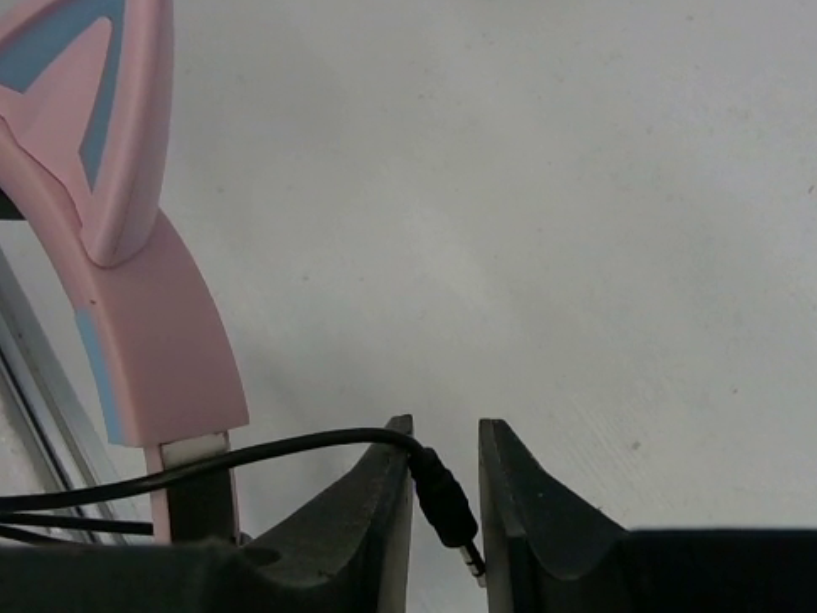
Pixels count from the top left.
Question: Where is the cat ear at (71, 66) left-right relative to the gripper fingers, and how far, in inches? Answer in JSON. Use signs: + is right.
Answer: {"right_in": -2.4}

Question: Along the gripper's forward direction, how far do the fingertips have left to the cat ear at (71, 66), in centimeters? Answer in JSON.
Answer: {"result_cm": 2.3}

